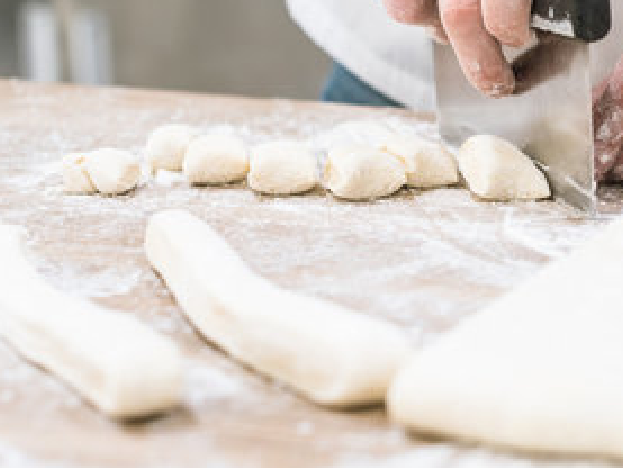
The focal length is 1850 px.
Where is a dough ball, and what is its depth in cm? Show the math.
Location: (500, 169)
Edge pixels: (459, 149), (549, 196)
Apparent size = sqrt((549 - 459)^2 + (196 - 149)^2) = 102 px
True size ≈ 4.9 cm
Distance = focal length * true size / apparent size = 1850 * 4.9 / 102 = 88.9 cm
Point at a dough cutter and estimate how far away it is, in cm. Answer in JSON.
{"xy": [543, 77], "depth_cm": 89.0}
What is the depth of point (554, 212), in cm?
88.8
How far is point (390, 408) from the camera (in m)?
0.688
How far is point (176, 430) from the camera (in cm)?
69.0
